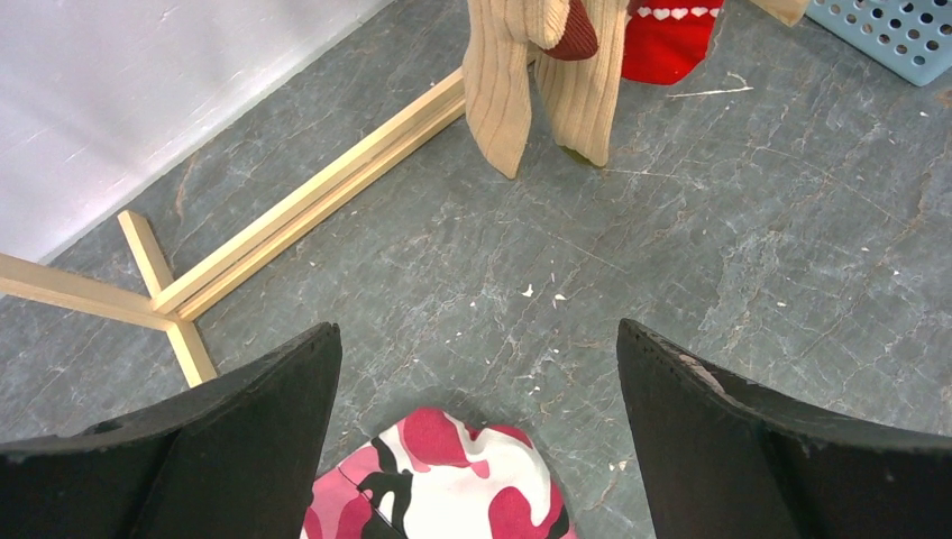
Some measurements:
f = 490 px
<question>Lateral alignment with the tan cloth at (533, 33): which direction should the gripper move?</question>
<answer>right</answer>
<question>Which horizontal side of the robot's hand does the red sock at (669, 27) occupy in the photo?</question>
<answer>right</answer>
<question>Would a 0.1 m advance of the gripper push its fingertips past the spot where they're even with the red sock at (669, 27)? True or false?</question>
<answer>false</answer>
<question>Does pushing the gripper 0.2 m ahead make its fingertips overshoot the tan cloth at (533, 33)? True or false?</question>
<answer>true</answer>
